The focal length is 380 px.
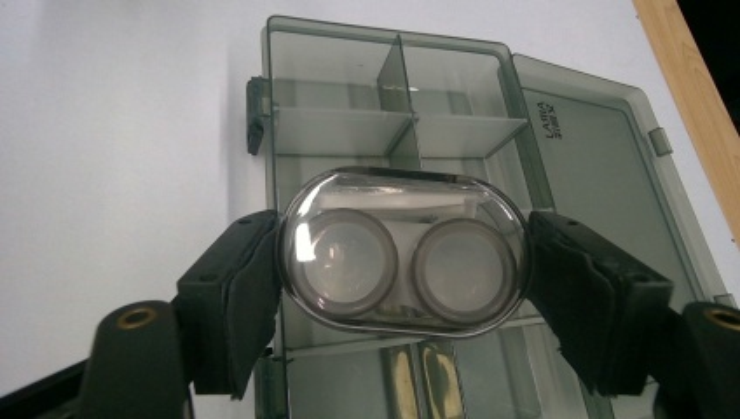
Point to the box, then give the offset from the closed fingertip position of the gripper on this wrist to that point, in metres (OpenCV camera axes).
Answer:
[339, 131], offset (-0.023, -0.043, 0.066)

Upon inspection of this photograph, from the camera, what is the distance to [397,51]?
18.8 cm

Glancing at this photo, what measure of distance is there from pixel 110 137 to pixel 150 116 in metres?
0.020

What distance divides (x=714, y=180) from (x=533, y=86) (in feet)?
0.647

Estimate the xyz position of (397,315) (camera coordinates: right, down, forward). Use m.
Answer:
(0.006, 0.021, 0.076)

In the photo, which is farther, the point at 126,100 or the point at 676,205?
the point at 676,205

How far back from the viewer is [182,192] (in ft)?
0.578

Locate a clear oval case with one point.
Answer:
(402,254)

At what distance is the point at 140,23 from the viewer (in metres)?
0.199

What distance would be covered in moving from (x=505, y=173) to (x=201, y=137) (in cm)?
16.7

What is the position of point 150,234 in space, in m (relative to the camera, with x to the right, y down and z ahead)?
(-0.096, 0.011, 0.167)

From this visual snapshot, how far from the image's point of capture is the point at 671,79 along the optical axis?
0.340m

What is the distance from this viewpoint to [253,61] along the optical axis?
21.0 centimetres

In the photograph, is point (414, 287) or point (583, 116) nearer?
point (414, 287)

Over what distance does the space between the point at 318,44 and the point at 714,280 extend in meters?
0.277

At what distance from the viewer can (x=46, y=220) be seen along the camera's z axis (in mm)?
158

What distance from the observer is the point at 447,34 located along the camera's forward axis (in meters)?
0.258

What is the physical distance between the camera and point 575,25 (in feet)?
0.982

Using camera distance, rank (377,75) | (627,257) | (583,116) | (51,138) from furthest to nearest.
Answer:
1. (583,116)
2. (377,75)
3. (51,138)
4. (627,257)
